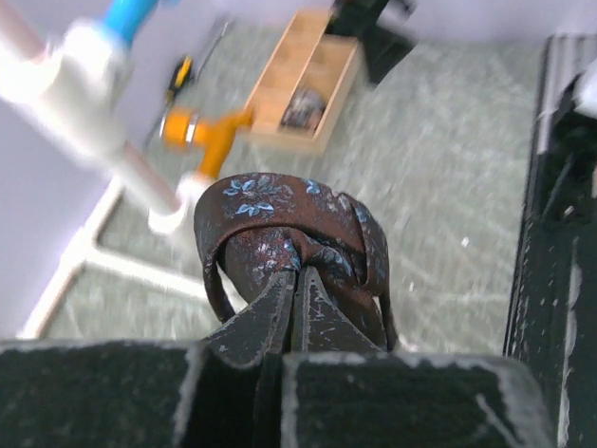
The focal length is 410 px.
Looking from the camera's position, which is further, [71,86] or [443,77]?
[443,77]

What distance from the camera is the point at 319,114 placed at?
2.295 ft

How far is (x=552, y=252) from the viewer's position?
564 mm

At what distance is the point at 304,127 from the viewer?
0.690 m

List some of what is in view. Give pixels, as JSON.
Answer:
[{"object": "dark brown tie", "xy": [276, 209]}]

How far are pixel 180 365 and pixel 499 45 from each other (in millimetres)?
899

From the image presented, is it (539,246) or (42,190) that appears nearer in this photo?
(539,246)

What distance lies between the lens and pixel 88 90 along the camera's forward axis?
0.229 metres

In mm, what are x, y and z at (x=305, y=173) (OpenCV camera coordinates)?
(13, -89, 719)

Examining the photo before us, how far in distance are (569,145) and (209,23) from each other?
30.91 inches

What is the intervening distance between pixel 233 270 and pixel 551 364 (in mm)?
514

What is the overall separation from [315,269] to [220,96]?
30.76 inches

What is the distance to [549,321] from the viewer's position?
1.725ft

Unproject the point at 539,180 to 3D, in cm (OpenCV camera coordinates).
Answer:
(37.3, -6.7, 61.3)

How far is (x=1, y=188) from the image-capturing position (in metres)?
0.602

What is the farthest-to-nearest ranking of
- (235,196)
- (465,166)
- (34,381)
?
(465,166), (235,196), (34,381)

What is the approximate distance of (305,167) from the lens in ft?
2.376

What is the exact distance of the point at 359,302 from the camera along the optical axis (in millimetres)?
154
